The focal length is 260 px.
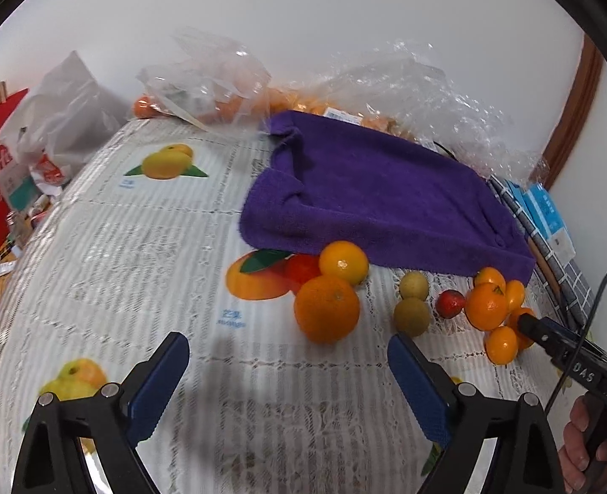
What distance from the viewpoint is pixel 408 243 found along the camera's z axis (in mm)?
195

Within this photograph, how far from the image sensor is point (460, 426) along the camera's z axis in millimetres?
47

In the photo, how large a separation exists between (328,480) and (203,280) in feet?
0.48

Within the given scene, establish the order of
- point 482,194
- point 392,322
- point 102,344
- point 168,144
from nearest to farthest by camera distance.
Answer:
point 102,344, point 392,322, point 168,144, point 482,194

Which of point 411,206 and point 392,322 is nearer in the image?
point 392,322

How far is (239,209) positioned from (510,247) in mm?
351

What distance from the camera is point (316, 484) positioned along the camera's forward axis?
9.1 centimetres

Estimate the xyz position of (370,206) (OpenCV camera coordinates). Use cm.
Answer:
(6.8, -4.1, 25.6)

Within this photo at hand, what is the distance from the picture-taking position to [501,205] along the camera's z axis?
1.014ft

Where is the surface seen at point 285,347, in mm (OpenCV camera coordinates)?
(-10, 59, 145)

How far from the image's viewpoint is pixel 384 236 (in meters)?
0.19

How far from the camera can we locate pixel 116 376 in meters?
0.10

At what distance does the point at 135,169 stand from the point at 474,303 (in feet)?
1.14

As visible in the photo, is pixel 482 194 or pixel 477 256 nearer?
pixel 477 256

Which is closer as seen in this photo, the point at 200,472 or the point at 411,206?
the point at 200,472

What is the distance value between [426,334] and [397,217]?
0.12 meters

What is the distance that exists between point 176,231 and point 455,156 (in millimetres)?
446

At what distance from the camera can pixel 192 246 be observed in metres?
0.18

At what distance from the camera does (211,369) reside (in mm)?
125

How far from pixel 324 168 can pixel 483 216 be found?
0.26 metres

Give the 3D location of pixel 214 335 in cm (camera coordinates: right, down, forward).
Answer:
(-5.2, 5.1, 13.9)

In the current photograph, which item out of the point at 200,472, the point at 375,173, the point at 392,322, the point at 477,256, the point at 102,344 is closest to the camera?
the point at 200,472

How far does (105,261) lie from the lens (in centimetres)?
14.9
